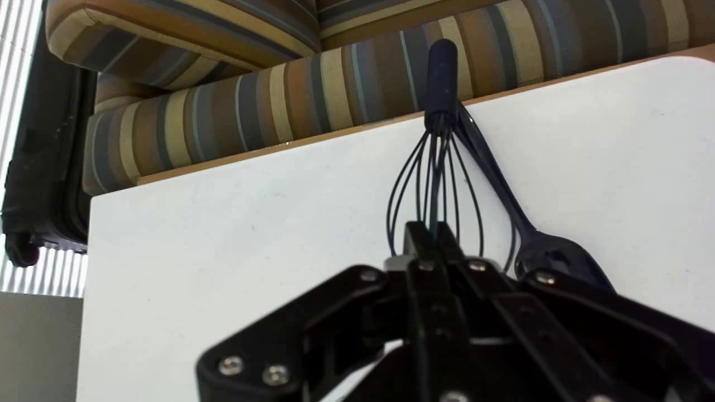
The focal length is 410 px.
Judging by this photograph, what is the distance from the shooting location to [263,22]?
582 millimetres

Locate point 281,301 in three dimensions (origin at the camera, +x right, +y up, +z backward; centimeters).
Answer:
(-6.8, -8.7, -36.3)

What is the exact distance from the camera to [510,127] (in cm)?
35.2

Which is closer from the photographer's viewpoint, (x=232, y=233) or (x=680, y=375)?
(x=680, y=375)

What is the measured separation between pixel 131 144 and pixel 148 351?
10.39 inches

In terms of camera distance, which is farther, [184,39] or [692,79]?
[184,39]

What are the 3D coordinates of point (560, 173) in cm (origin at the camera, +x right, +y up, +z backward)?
(16.4, 2.3, -33.1)

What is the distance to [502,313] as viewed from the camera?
98 millimetres

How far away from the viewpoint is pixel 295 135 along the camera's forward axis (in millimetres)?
475

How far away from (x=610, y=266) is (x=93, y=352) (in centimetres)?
46.4

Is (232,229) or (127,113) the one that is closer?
(232,229)

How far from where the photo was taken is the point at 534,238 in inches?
12.03

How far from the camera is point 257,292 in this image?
14.61 inches

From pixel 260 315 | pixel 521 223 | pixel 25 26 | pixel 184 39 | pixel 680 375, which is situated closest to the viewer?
pixel 680 375

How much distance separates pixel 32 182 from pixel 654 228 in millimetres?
943

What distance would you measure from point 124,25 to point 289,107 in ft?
0.649

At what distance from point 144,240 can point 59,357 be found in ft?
1.922

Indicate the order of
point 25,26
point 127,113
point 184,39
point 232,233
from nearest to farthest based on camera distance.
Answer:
1. point 232,233
2. point 184,39
3. point 127,113
4. point 25,26

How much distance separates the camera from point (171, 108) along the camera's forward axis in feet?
1.695

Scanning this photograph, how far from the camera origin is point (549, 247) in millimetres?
294

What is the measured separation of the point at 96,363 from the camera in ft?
1.294

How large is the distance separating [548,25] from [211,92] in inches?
15.45

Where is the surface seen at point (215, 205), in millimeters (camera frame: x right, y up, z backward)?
(-141, -2, -408)
